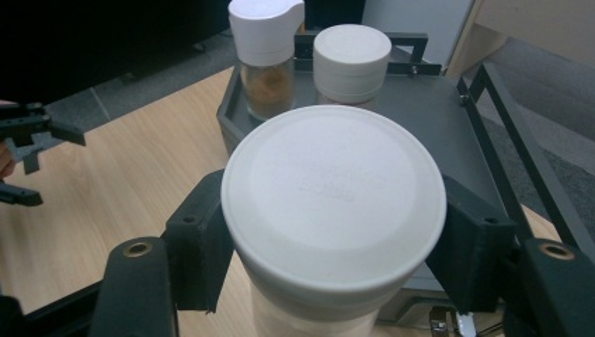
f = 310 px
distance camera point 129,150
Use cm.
59.3
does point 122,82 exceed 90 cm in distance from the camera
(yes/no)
Yes.
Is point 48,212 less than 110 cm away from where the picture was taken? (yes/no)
Yes.
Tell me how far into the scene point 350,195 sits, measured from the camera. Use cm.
7.7
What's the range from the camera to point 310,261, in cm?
6.7
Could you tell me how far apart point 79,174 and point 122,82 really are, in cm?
137.1
